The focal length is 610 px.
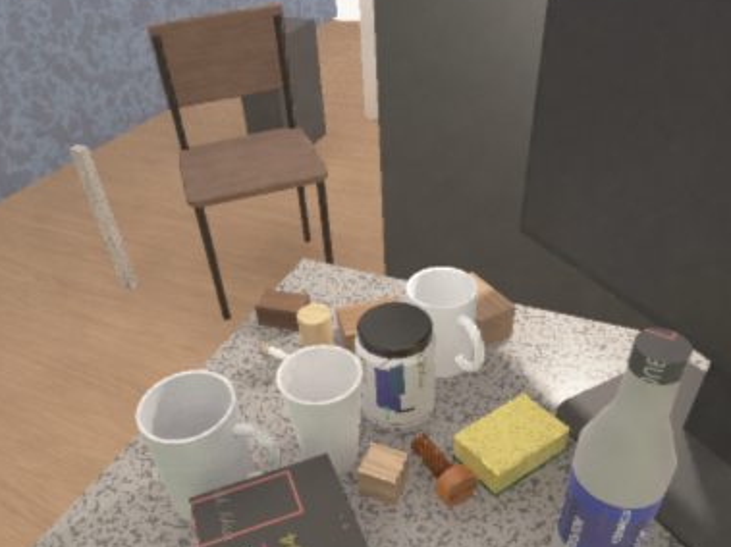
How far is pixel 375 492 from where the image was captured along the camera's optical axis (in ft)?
1.747

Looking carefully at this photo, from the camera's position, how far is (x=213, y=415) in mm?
558

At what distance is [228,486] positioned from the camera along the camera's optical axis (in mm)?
489

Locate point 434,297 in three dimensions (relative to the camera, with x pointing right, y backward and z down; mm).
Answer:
(76, -690, 29)

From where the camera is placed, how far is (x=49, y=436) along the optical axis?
5.465 ft

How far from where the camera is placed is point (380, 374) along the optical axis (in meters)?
0.562

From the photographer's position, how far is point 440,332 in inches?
24.78

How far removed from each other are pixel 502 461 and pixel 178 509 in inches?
11.57

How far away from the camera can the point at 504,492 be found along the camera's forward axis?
0.539m

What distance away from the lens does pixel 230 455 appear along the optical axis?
497mm

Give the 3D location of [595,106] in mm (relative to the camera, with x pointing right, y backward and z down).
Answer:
(196, -559, -141)
